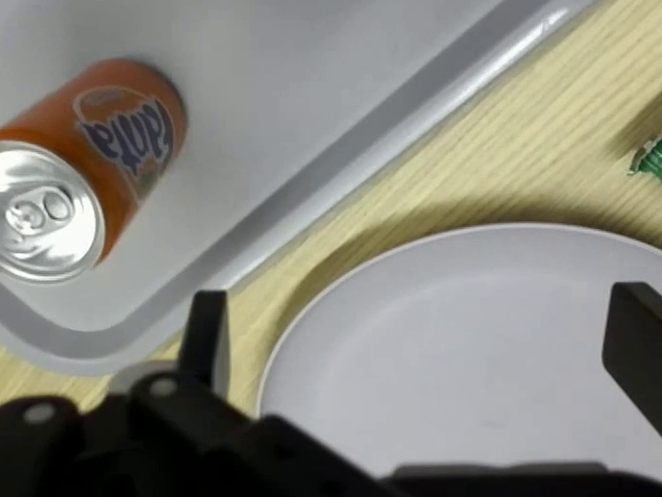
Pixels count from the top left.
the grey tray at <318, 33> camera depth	296 mm
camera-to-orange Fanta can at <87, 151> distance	229 mm
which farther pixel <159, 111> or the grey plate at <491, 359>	the grey plate at <491, 359>
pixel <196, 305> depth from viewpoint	147 mm
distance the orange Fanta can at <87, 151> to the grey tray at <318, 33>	117 mm
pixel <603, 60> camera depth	296 mm
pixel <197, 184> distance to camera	334 mm
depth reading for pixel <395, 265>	339 mm
